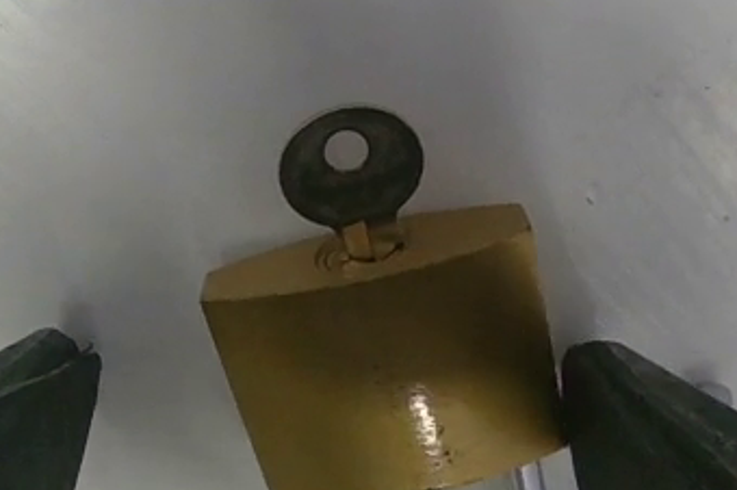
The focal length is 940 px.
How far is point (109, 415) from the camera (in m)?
0.161
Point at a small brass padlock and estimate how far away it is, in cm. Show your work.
Position in the image: (382, 330)
Edges: (210, 330), (535, 276)
Size in the image = sqrt((535 - 210)^2 + (330 - 276)^2) = 329 px
True size ≈ 4.8 cm
Distance from the camera = focal length * true size / size in the image = 940 * 4.8 / 329 = 13.7 cm
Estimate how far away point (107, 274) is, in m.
0.149
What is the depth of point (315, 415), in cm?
13.3
